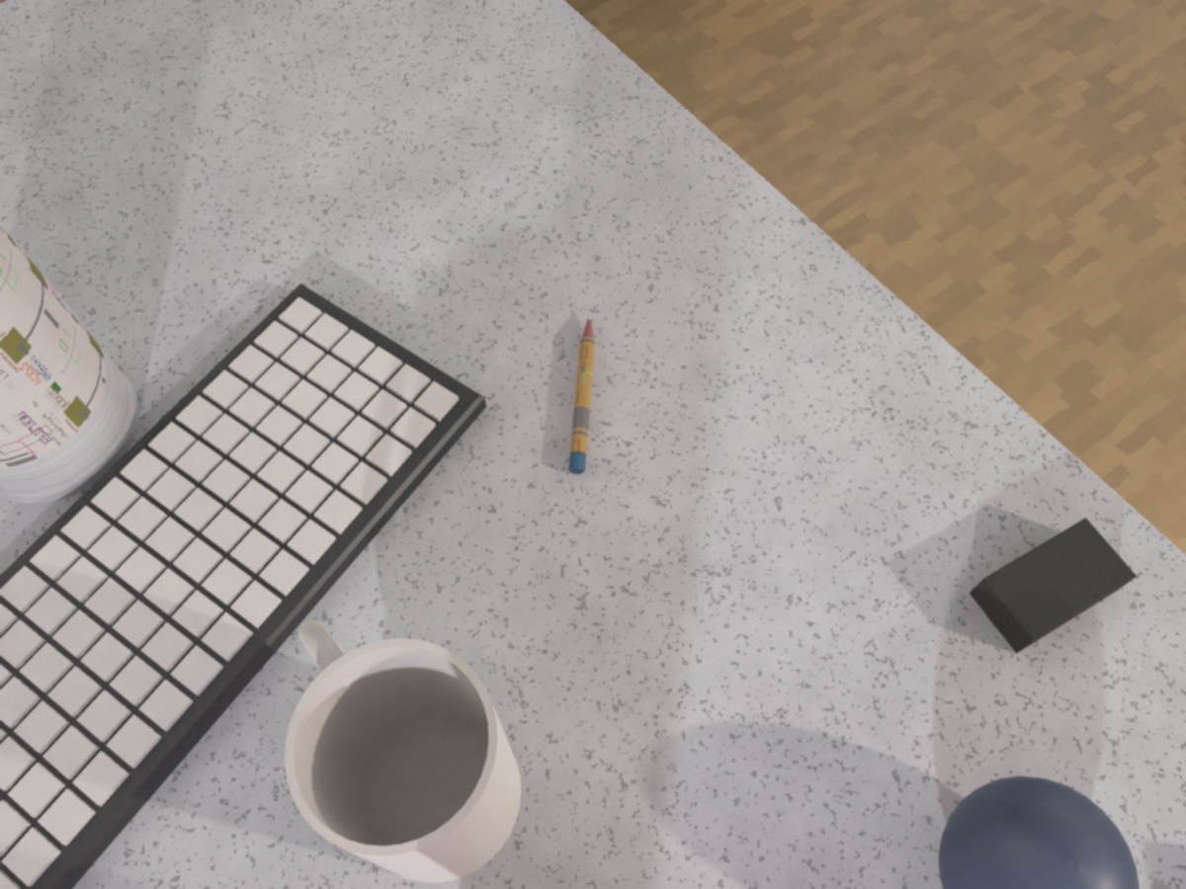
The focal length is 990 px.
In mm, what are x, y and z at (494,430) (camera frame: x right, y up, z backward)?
(-52, 8, -522)

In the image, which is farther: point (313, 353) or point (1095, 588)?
point (313, 353)

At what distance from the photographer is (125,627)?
0.456 metres

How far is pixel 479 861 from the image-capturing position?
410mm

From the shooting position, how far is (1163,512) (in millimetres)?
1280

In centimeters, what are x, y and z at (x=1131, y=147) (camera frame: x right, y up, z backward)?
(85.4, 47.1, -157.4)

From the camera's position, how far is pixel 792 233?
1.910ft

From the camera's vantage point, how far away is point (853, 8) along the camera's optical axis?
1.731 m

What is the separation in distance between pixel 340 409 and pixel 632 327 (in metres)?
0.164

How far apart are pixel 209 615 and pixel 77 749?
76mm

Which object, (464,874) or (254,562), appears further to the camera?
(254,562)

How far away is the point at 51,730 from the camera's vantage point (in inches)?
17.09

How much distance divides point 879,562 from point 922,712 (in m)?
0.074

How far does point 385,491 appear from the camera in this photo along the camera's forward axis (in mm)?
490

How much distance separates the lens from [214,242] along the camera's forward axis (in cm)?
58.2

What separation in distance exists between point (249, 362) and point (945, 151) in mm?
1352

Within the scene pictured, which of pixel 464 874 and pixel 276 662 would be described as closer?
pixel 464 874
